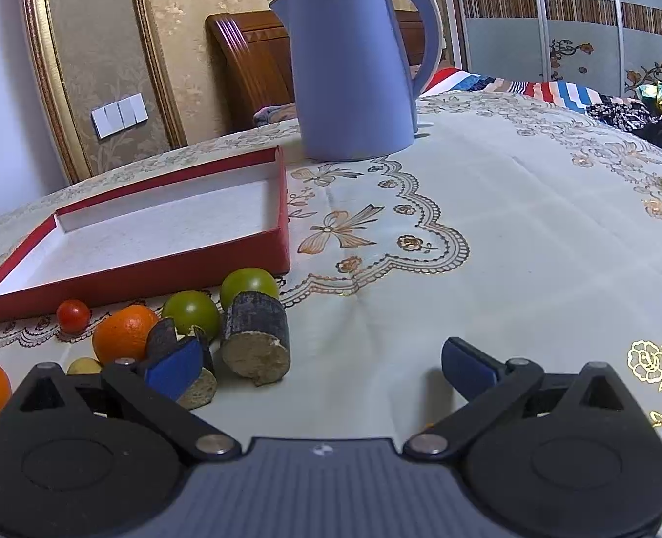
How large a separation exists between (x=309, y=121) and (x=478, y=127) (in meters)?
0.245

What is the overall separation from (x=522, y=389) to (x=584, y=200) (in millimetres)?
276

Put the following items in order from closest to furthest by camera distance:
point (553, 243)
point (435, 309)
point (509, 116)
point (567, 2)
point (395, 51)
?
point (435, 309) → point (553, 243) → point (395, 51) → point (509, 116) → point (567, 2)

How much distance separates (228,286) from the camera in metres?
0.197

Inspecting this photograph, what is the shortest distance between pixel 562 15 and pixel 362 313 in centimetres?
364.7

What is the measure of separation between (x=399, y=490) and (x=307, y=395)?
0.397ft

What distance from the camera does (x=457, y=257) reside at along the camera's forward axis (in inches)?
9.15

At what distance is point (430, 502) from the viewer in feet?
0.146

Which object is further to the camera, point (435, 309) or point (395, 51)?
point (395, 51)

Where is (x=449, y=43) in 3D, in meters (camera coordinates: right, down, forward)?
(0.991, -1.831, 2.450)

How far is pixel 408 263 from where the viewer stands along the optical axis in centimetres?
23.4

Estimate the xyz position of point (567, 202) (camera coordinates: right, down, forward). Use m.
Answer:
(0.206, -0.055, 0.265)

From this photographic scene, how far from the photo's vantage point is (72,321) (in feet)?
0.710

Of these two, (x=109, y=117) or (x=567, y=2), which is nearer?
(x=109, y=117)

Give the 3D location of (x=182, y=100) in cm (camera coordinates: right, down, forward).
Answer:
(-51.3, -57.7, 108.6)

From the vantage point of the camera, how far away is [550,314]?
175mm

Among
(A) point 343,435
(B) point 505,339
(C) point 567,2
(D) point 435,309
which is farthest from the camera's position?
(C) point 567,2

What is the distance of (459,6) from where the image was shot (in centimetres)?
273.8

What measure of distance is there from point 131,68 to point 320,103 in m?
0.875

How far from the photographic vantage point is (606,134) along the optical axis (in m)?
0.406

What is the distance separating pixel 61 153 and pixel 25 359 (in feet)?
2.872

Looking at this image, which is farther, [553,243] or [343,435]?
[553,243]

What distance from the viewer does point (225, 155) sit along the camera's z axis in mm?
538
